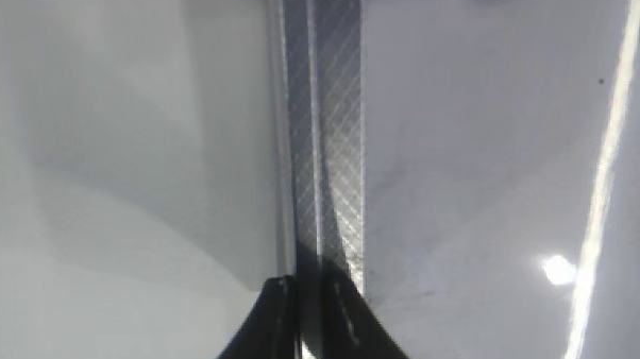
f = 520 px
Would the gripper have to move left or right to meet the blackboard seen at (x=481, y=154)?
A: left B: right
B: right
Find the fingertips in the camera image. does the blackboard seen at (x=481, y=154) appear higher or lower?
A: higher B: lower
A: higher
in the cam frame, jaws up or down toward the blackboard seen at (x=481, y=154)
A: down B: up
B: up
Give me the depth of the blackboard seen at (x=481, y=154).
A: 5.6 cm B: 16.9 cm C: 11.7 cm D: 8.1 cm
C: 11.7 cm
